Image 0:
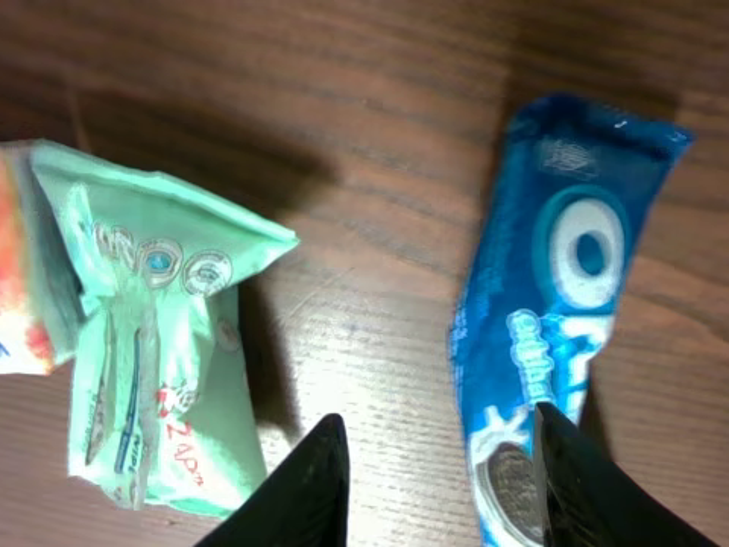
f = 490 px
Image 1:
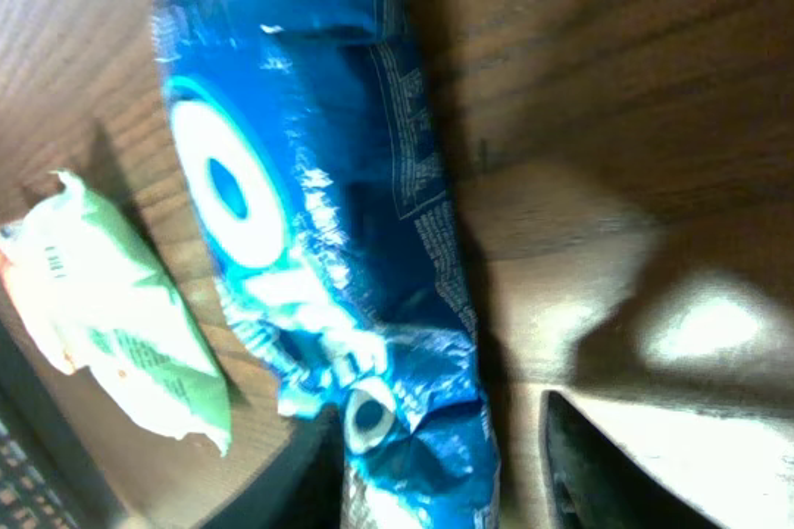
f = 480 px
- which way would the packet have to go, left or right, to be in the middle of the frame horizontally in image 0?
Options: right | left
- left
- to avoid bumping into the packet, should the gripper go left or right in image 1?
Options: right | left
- right
